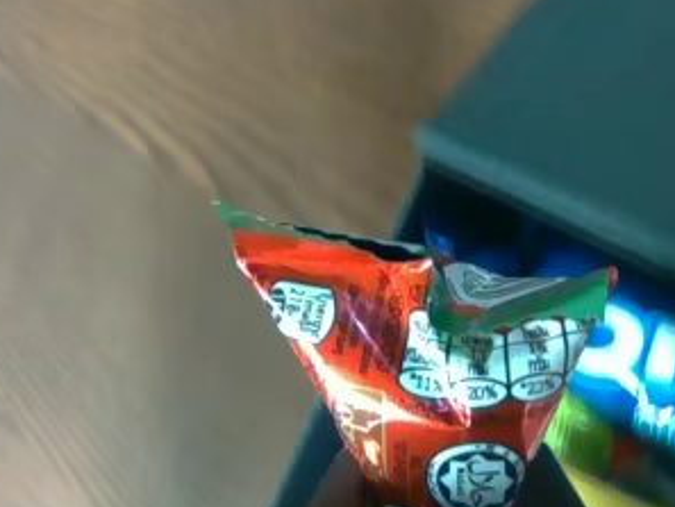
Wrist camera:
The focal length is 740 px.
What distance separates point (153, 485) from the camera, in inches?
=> 15.1 in, roughly.
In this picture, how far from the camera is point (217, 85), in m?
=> Approximately 0.389 m.
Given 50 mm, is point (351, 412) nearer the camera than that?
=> No
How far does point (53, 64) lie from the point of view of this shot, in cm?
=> Roughly 48.9 cm.
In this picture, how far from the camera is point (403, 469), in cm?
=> It's 7.9 cm away.
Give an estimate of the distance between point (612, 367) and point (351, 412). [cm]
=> Roughly 14.9 cm in a straight line.
